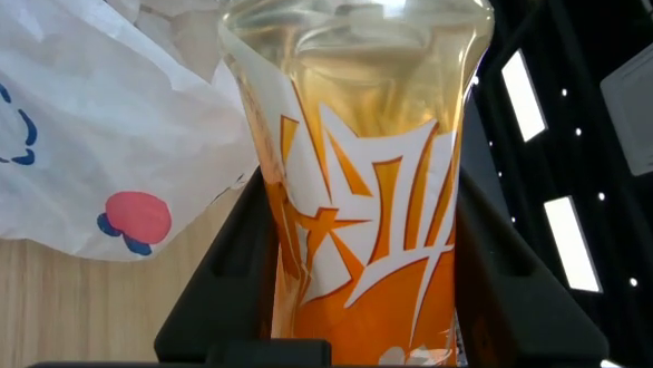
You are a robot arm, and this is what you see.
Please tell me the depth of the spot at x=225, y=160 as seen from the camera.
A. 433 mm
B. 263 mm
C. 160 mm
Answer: C
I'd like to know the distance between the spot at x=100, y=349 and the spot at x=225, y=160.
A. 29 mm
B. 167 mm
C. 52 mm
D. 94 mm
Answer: D
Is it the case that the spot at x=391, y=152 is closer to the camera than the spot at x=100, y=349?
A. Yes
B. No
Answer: A
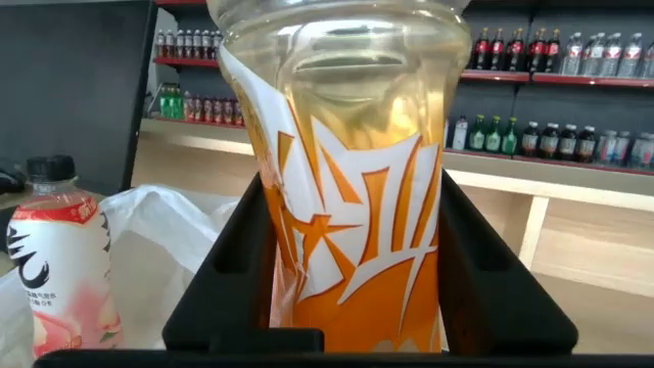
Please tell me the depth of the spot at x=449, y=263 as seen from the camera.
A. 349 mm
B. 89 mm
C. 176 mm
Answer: B
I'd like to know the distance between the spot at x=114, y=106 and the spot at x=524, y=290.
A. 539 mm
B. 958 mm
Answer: A
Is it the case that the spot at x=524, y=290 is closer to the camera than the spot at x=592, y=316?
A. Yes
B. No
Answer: A
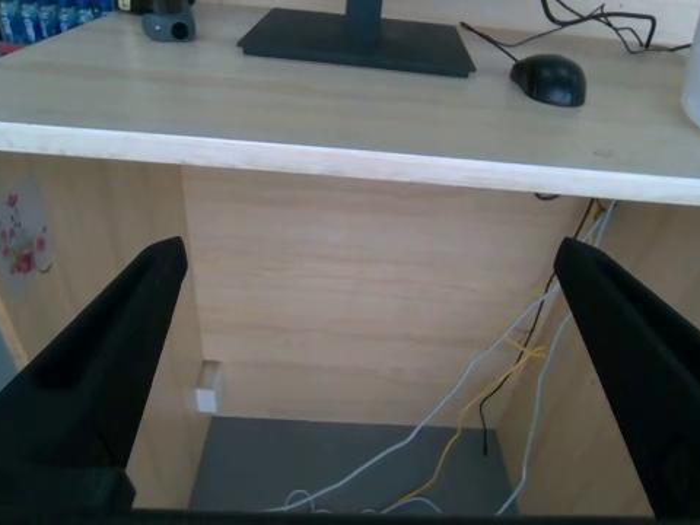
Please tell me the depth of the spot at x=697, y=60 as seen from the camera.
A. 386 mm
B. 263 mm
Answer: A
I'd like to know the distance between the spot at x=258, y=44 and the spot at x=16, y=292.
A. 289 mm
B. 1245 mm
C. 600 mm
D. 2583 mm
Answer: A
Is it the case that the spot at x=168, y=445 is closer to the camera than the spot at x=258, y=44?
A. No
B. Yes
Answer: A
